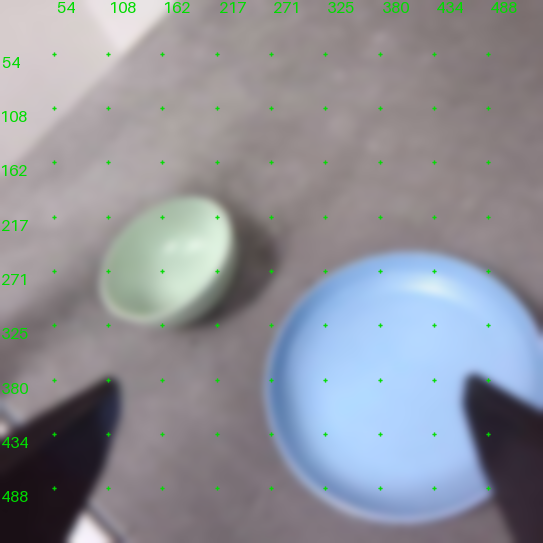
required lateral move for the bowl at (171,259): Left
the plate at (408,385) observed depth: 0.380 meters
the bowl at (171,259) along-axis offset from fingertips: 0.406 meters
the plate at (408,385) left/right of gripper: Right
